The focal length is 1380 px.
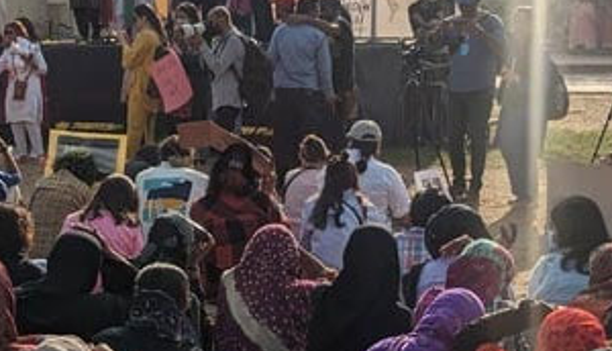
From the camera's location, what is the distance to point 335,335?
538 cm

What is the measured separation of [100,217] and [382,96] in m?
8.49

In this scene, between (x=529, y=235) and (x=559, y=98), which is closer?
(x=529, y=235)

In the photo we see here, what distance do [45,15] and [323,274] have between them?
36.2 m

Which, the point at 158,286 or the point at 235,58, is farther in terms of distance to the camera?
the point at 235,58

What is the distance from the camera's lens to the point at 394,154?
14623 mm

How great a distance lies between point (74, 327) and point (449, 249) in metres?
1.74

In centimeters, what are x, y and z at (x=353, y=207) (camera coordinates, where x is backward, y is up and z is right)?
(-723, -17, 25)

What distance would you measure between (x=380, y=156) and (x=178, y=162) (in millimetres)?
5809

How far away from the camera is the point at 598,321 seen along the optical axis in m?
4.62

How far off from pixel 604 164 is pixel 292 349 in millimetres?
2222

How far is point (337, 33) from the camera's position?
40.3 ft

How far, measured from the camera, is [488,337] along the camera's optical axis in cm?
455

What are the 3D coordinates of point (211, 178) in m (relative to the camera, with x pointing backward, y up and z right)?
(-7.21, -0.02, -0.49)

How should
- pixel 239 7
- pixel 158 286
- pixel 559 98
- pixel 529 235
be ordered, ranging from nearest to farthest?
pixel 158 286 < pixel 529 235 < pixel 559 98 < pixel 239 7

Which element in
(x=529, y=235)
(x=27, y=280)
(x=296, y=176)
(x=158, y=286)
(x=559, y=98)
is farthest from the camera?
(x=559, y=98)

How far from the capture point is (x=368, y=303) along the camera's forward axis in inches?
212

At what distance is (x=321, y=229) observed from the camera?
7.18 metres

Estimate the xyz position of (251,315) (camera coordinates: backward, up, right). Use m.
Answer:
(-5.78, -0.59, -0.23)

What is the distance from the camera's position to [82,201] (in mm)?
7803

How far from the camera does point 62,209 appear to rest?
7748 millimetres

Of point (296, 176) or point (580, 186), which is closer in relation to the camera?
point (580, 186)

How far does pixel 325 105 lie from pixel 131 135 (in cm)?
232
